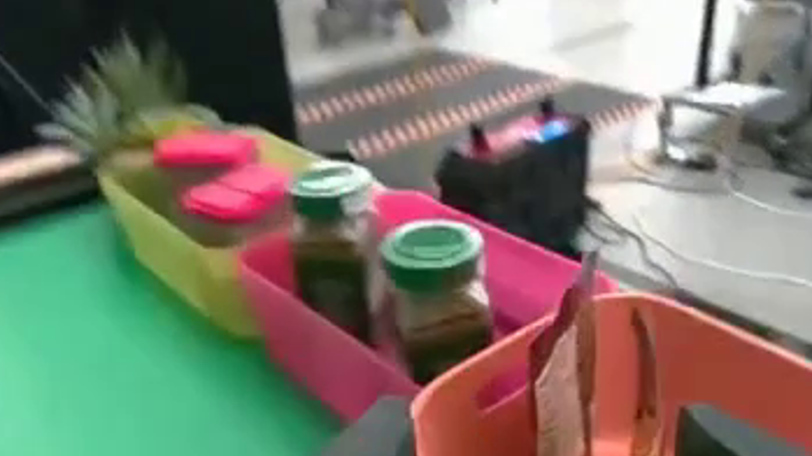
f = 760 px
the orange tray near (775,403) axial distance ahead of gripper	18.5 centimetres.
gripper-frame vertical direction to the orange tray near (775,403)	Down.
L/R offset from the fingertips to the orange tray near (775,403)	Right 11.3 centimetres.
